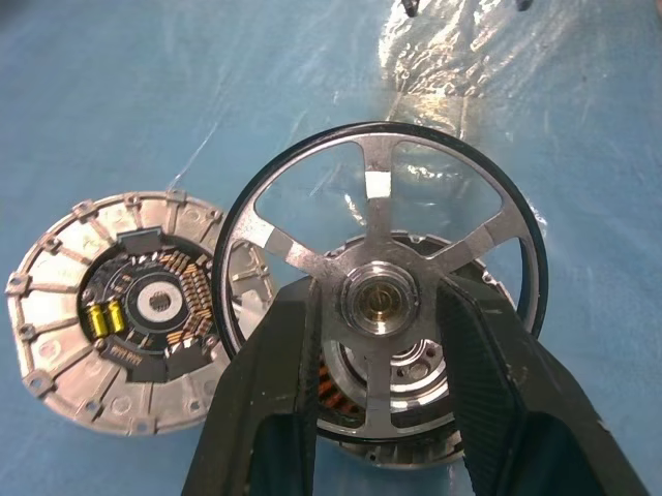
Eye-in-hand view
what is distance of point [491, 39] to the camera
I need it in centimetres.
Approximately 28.5 cm.
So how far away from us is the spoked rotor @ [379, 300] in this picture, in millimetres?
About 104 mm.
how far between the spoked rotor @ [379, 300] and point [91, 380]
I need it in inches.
3.8 in
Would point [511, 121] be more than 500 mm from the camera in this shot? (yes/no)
No
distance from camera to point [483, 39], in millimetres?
286 mm, roughly.
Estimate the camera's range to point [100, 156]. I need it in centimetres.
Point [100, 156] sits about 27.8 cm away.
